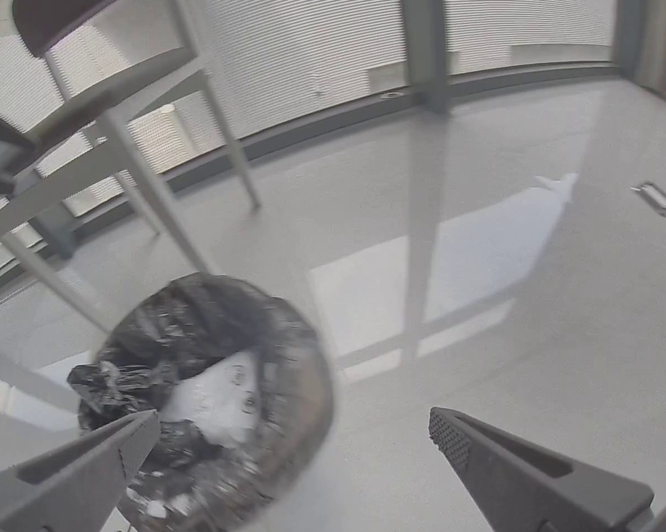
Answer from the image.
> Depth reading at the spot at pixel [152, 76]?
27.8 cm
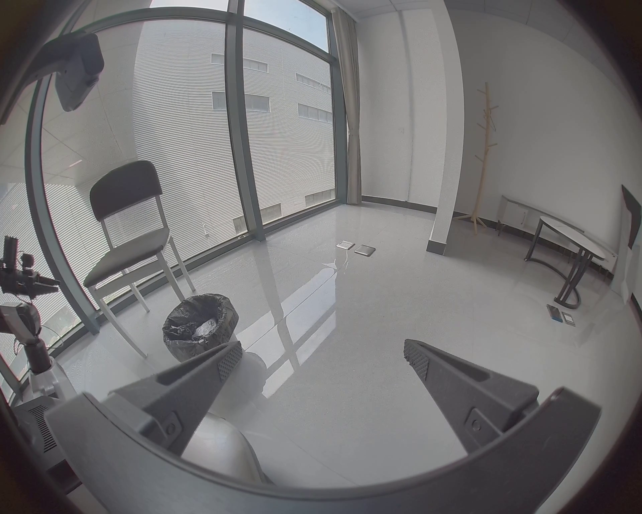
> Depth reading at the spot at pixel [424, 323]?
67.6 cm
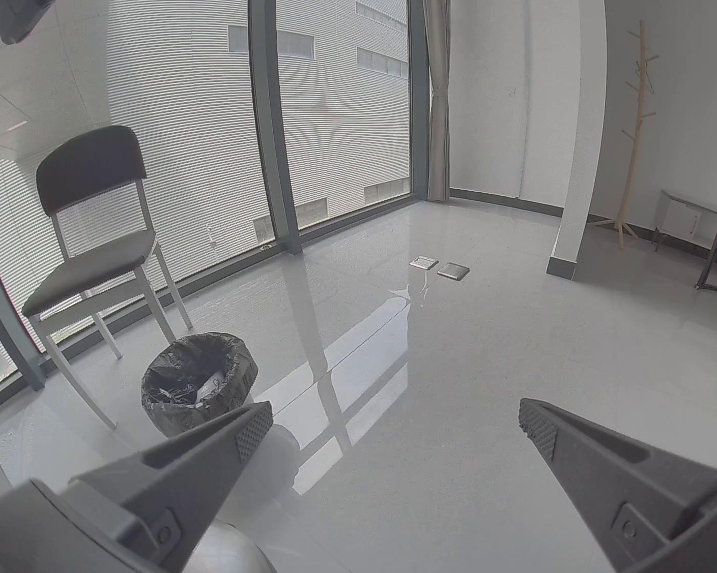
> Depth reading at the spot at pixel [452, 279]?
116.4 cm
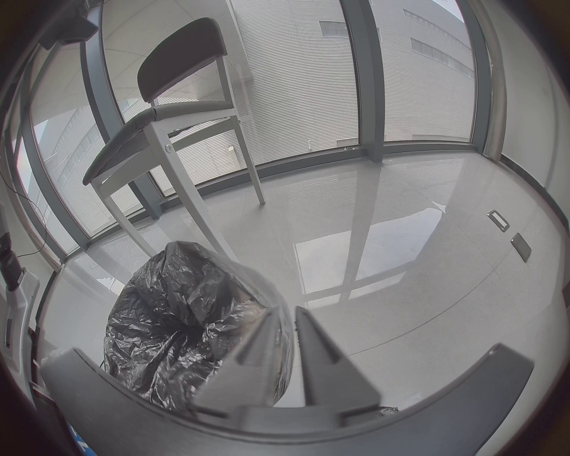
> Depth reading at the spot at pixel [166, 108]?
17.0 cm
